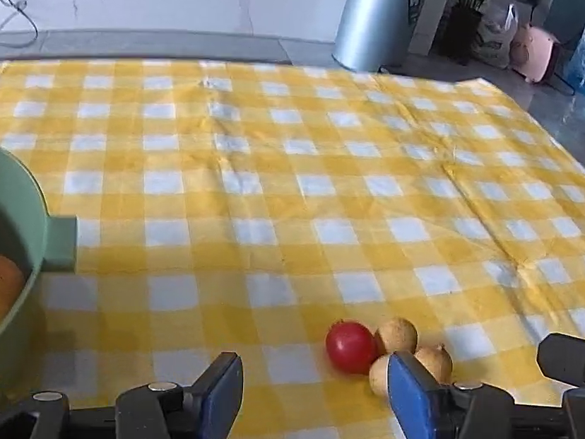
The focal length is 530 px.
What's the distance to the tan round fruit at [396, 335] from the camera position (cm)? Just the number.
30
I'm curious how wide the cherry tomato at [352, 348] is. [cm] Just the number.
3
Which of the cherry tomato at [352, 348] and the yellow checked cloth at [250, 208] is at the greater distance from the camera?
yellow checked cloth
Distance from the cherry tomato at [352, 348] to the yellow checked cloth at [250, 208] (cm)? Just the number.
15
